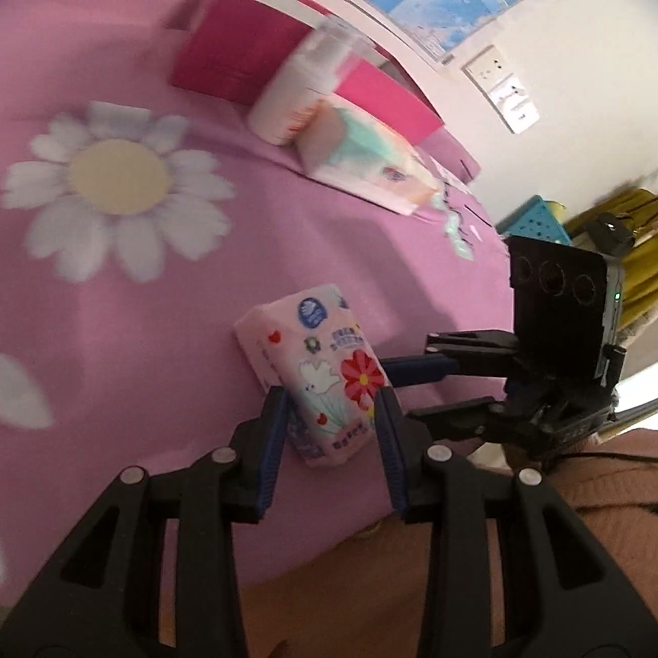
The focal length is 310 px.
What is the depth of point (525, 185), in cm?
72.9
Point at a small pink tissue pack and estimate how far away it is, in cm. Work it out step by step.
Pixel: (319, 369)
Opposite edges: (280, 298), (360, 450)
Span in pixels = √((360 - 280)² + (450 - 298)²) = 172 px
Real span ≈ 6.7 cm
Depth = focal length · real span / span in pixels = 310 · 6.7 / 172 = 12.1 cm
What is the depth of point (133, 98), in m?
0.142
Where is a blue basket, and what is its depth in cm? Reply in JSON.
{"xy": [536, 217], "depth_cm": 80.2}
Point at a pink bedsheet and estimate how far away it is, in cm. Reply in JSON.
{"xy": [90, 329], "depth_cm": 9.0}
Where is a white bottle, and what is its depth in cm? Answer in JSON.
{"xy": [292, 101], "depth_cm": 18.6}
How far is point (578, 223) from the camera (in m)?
0.956
